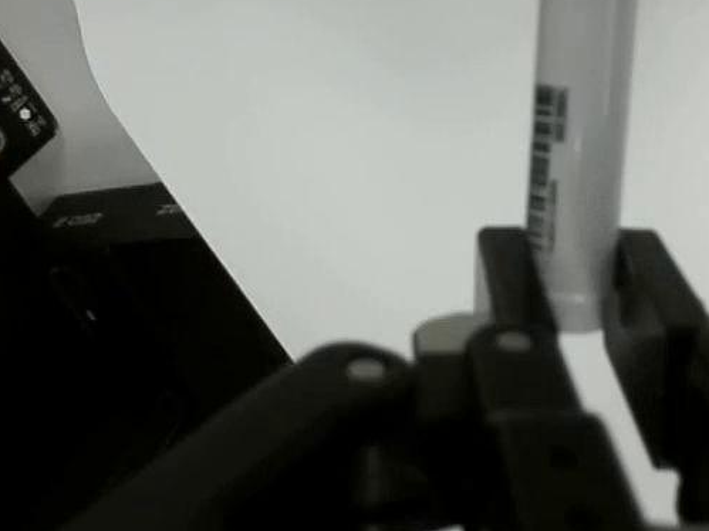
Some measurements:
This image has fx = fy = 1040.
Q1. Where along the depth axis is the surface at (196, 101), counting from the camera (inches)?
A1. approx. 18.0 inches

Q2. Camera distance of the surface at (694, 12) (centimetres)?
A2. approx. 34.6 centimetres

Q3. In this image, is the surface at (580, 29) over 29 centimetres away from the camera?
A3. no

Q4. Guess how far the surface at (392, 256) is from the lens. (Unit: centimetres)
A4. approx. 48.5 centimetres

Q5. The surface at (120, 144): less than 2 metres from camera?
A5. yes

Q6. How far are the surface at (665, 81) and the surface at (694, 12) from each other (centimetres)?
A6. approx. 3.0 centimetres

